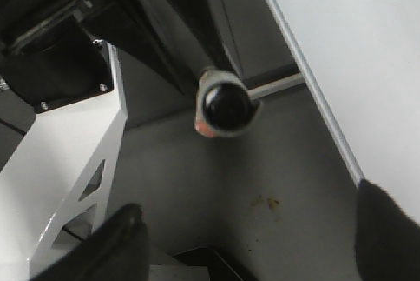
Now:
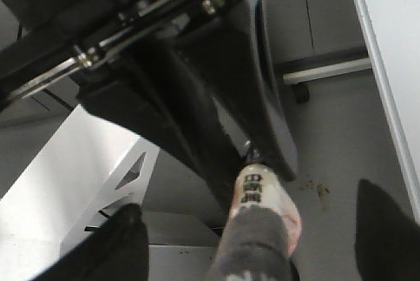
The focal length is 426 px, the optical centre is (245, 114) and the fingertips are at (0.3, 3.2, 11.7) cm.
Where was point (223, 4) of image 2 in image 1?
out of view
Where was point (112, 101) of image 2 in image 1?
[112, 21]
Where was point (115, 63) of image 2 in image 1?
out of view
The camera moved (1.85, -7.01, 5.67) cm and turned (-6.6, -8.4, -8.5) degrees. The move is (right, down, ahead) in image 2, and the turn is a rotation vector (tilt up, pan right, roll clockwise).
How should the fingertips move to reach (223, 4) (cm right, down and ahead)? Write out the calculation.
In image 1: out of view, so can't triangulate
Estimated depth ≈ 12.3 cm
Right of the camera = (x - centre x) · depth / focal length = (223 - 245) · 12.3 / 426 = -0.6 cm
Down from the camera = (y - centre y) · depth / focal length = (4 - 114) · 12.3 / 426 = -3.2 cm
Offset = (right, down, depth) - fingertips = (-0.6, -3.2, 12.3) - (0.3, 3.2, 11.7) = (-0.9, -6.4, 0.6) cm
If I closed now, would that point be between the fingertips? no
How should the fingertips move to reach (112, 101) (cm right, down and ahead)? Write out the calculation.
In image 1: (112, 21)
Lens distortion: small
With the camera's turn undone = (112, 21) rotated by (6.6, 8.4, 8.5) degrees = (193, -42)
Shift in y = -42 - 101 = -143 px
Pixels from centre = -42 - 114 = -156 px
Depth = (focal length · move down - pixels from centre · move ahead) / shift = (426 · (-7.01) - (-156) · 5.67) / (-143) = (-2986.26 - (-884.52)) / (-143) = -2101.74 / (-143) = 14.7 cm
Right of the camera = (x - centre x) · depth / focal length = (112 - 245) · 14.7 / 426 = -4.6 cm
Down from the camera = (y - centre y) · depth / focal length = (101 - 114) · 14.7 / 426 = -0.4 cm
Offset = (right, down, depth) - fingertips = (-4.6, -0.4, 14.7) - (0.3, 3.2, 11.7) = (-4.9, -3.6, 3.0) cm
If I closed now, would that point be between the fingertips? no
